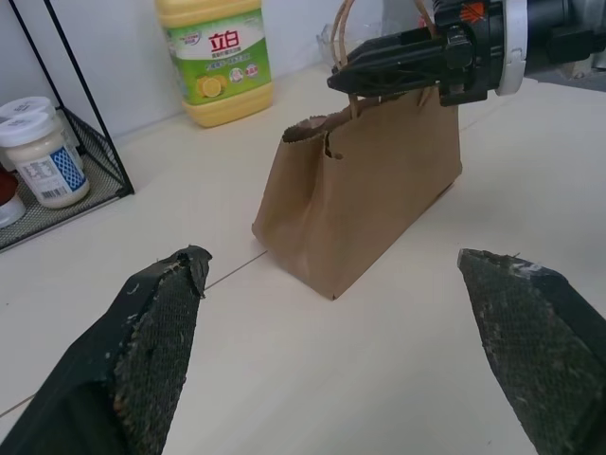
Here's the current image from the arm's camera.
Of the surface at [22, 394] and the surface at [215, 141], the lower depth value goes to the surface at [22, 394].
The range from the camera to the surface at [169, 31] is 49 cm.
Between the surface at [579, 33] and the surface at [113, 210], the lens is nearest to the surface at [579, 33].
The surface at [184, 34] and the surface at [579, 33] sit about 45 cm from each other.
